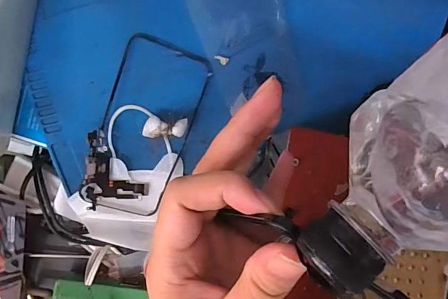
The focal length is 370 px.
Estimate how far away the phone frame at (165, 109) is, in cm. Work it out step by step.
Edges: (168, 41), (118, 212)
Actual size ≈ 15.6 cm
Size in pixels = √((168 − 118)² + (212 − 41)²) = 178 px
Distance = focal length × actual size / size in pixels = 370 × 15.6 / 178 = 32.4 cm
